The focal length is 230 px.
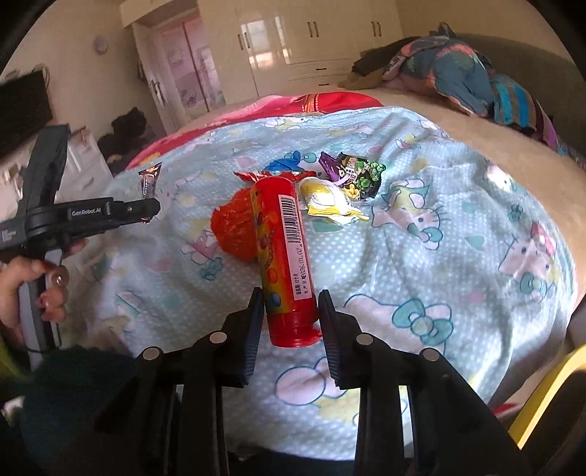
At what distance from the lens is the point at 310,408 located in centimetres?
11.5

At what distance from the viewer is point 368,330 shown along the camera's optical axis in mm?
140

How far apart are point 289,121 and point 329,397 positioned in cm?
54.5

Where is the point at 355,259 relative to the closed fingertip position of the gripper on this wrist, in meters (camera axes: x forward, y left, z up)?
(0.063, -0.055, 0.019)

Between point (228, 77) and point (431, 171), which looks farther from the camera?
point (228, 77)

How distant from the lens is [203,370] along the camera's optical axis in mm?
60

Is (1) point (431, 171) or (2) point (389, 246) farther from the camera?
(1) point (431, 171)

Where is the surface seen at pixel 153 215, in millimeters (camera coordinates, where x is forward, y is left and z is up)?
(202, 144, 26)

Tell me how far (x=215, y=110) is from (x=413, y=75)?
54.79 inches

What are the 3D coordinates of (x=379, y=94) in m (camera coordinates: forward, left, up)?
(0.983, -0.486, 0.808)

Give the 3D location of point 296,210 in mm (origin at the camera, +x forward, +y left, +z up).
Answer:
(124, -3, 17)

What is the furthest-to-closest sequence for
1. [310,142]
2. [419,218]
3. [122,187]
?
[122,187] → [310,142] → [419,218]

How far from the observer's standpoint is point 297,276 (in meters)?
0.11

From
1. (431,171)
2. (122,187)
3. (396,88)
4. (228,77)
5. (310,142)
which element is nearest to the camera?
(431,171)

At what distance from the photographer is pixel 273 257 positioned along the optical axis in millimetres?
114

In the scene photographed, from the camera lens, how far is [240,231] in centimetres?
18.7

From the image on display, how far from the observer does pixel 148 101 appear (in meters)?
1.86

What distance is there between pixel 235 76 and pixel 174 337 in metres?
2.80

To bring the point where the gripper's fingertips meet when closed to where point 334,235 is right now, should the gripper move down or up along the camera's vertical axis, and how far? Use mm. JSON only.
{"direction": "up", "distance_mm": 41}

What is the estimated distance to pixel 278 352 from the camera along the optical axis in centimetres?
13.5

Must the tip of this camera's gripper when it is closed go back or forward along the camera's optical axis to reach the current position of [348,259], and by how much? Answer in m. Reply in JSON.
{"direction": "forward", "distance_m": 0.064}

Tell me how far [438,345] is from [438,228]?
0.427 feet

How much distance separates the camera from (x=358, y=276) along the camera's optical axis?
0.18 meters

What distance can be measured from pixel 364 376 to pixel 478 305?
0.14m

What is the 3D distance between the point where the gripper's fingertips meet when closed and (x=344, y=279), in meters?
0.07

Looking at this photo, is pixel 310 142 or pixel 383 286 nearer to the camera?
pixel 383 286

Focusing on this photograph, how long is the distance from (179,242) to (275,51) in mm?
2704
